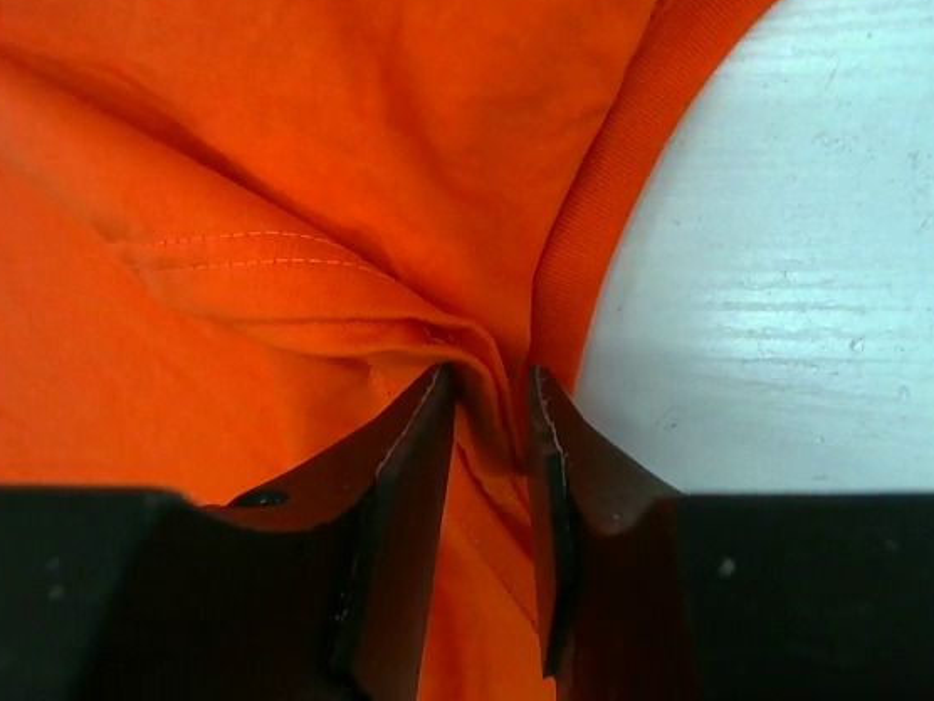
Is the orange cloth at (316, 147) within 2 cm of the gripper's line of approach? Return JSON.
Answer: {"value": false}
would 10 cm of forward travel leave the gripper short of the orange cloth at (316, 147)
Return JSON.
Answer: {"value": false}
